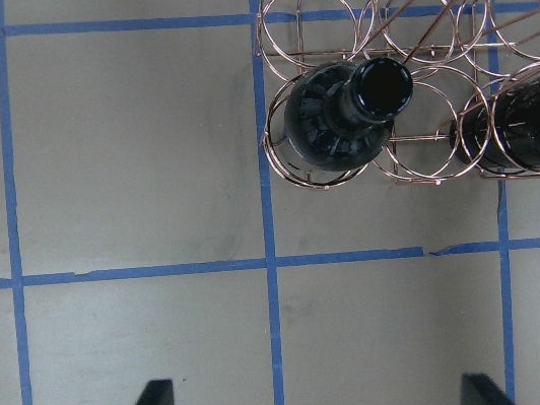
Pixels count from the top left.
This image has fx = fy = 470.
Q: Give me the depth of the point at x=28, y=175. [cm]
A: 45.6
Q: distance from camera to the point at x=413, y=29 (cm)?
A: 46.3
Q: need distance the point at x=503, y=26 to the point at x=17, y=286
[cm]
A: 53.5
Q: Give me the direct distance from the point at x=413, y=29 to the point at x=318, y=19. [cm]
A: 9.5
Q: Give me the depth of the point at x=318, y=19. [cm]
A: 46.0
Q: From where this photo was taken, how far away is the point at x=392, y=362 (cm)?
A: 46.9
Q: Tell me the distance from the viewpoint to the point at x=161, y=192. [cm]
A: 46.0
